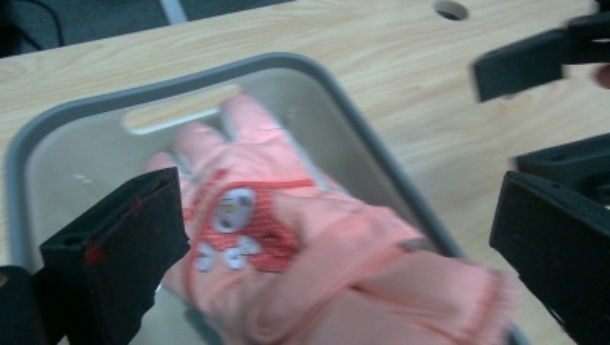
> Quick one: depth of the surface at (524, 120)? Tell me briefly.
Looks like 35.5 cm.
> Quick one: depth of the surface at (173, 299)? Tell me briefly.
Looks like 22.3 cm.
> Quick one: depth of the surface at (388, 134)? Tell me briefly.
Looks like 32.6 cm.
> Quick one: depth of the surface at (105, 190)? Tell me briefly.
Looks like 24.7 cm.
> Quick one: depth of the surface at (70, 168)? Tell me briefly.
Looks like 21.3 cm.
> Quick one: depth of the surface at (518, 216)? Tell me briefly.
Looks like 8.5 cm.
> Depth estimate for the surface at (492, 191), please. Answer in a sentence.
It's 30.2 cm away.
